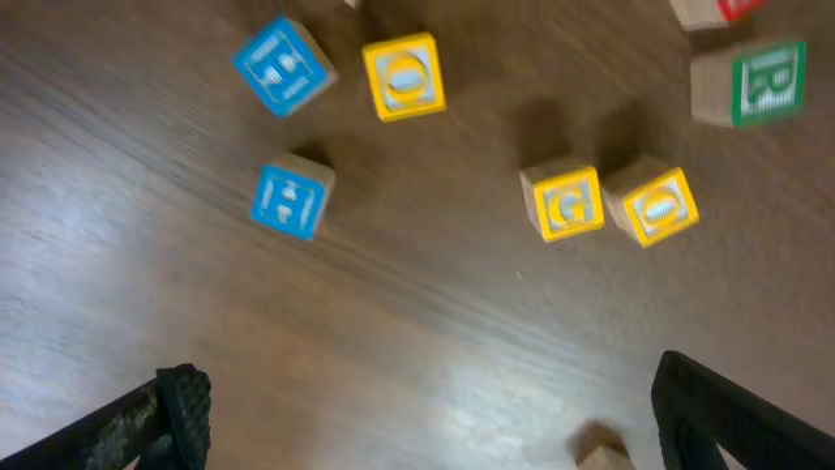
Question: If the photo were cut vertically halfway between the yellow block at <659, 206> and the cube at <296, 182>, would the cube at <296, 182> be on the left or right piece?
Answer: left

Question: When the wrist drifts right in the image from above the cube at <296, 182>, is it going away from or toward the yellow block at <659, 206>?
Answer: toward

